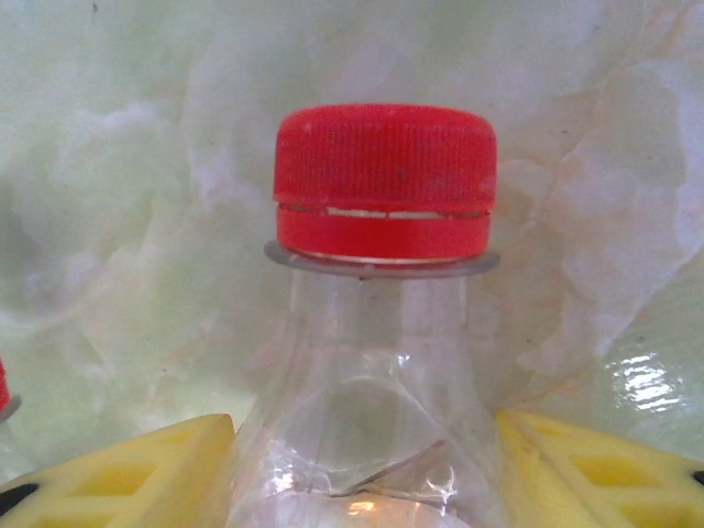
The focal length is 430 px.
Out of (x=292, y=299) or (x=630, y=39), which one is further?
(x=292, y=299)

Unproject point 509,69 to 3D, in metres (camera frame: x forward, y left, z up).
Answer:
(0.078, -0.028, 0.036)

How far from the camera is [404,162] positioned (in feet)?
0.213

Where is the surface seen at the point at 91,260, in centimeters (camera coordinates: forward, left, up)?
(10.6, 6.6, 0.1)

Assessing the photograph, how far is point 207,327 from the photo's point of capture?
104 millimetres

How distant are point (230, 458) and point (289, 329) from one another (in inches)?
1.16

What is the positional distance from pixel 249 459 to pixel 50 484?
34 mm

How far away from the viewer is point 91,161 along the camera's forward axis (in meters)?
0.100

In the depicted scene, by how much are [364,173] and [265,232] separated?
0.121 ft

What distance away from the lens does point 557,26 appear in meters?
0.075

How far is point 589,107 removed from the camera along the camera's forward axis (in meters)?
0.077

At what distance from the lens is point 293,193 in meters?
0.072

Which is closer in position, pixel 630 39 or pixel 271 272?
pixel 630 39

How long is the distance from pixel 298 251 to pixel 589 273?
56 mm

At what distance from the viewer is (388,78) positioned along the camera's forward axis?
0.083m

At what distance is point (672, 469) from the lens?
2.48 inches
